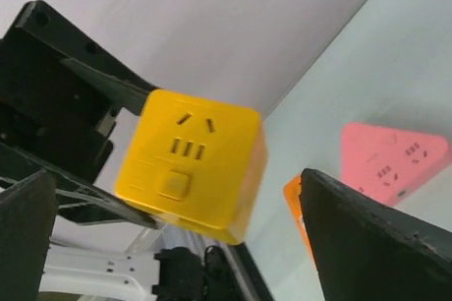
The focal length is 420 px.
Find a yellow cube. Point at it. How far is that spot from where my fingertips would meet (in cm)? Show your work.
Where the fingertips would meet: pixel (177, 178), depth ≈ 14.9 cm
Yellow cube: pixel (195, 162), depth ≈ 19.7 cm
Forward = object depth - fingertip depth = 19.7 - 14.9 = 4.8 cm
Right of the fingertips ≈ 0.8 cm
Down from the fingertips ≈ -0.2 cm
Straight-line distance = √(forward² + right² + down²) = √(4.8² + 0.8² + (-0.2)²) = 4.9 cm
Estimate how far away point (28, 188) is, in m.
0.122
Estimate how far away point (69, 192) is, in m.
0.233
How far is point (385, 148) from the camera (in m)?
0.523
